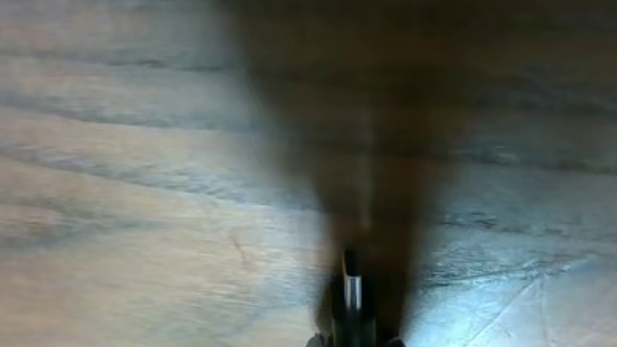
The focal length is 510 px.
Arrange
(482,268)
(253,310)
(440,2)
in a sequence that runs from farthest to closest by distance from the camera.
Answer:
(253,310), (482,268), (440,2)

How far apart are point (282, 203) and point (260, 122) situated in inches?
0.55

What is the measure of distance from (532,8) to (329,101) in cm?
2.3

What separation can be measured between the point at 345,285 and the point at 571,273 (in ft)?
0.110

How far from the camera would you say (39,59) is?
63mm

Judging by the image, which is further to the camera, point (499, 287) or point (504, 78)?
point (499, 287)

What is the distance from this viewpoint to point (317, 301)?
0.085m

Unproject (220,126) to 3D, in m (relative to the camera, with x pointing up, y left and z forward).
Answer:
(0.006, 0.011, 0.063)

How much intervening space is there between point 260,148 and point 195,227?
21mm

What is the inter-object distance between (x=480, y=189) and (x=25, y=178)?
0.067 meters

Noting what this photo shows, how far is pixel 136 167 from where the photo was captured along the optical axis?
72mm

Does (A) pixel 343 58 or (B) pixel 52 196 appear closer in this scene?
(A) pixel 343 58

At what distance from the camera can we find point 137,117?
65 millimetres

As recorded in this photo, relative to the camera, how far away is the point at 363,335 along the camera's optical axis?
0.272ft

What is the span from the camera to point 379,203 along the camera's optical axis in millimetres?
67

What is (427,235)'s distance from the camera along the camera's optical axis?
69 millimetres

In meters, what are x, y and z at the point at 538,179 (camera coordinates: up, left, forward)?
(-0.001, -0.027, 0.058)

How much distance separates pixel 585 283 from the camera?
69mm

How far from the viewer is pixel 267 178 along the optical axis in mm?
68

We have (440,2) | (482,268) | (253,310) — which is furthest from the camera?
(253,310)

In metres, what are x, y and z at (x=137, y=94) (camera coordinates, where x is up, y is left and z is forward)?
(0.010, 0.020, 0.063)

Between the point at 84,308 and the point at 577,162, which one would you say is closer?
the point at 577,162
